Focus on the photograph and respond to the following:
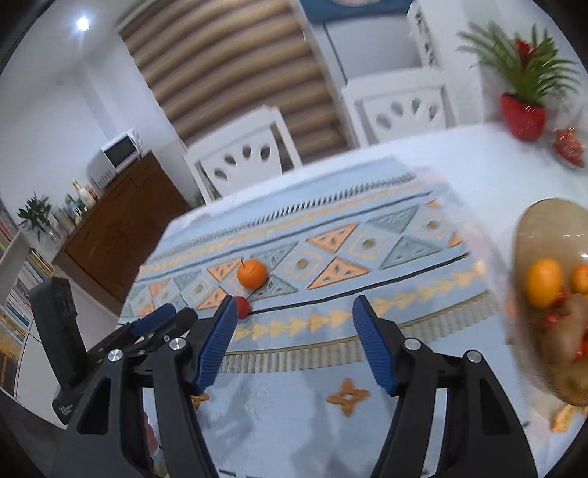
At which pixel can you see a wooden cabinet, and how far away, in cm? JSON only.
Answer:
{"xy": [125, 224], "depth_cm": 120.7}

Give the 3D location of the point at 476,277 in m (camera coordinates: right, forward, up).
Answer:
(0.220, 0.206, -0.041)

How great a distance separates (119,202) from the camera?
1.178 m

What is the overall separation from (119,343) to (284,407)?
18.9 centimetres

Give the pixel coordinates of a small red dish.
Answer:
(567, 147)

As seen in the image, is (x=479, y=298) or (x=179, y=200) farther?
(x=179, y=200)

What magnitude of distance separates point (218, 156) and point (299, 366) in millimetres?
691

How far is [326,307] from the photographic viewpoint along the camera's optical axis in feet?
0.899

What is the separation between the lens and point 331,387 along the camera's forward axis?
20.3cm

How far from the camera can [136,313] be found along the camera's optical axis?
0.412 meters

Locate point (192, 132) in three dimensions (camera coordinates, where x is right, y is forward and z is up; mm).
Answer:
(-856, 1616, 926)

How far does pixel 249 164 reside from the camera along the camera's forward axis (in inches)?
28.07

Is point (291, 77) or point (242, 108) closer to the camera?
point (291, 77)

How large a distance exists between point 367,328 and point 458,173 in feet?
1.387

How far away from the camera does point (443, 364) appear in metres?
0.064

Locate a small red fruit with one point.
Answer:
(242, 307)

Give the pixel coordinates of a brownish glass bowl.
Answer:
(529, 235)

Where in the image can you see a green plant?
(522, 116)

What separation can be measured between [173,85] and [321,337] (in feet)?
6.553

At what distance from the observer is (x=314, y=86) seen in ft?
4.560

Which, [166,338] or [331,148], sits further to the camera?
[331,148]

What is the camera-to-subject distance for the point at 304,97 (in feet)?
4.784

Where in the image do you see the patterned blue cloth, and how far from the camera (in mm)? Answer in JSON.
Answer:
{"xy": [330, 239], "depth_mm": 342}
